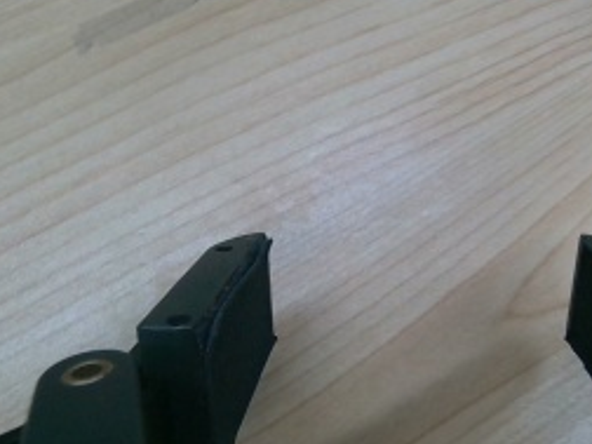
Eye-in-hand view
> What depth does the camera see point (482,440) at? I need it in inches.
Looks like 4.0 inches.
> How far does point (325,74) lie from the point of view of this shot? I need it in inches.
That's 5.5 inches.
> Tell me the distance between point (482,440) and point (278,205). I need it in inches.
About 2.8 inches.
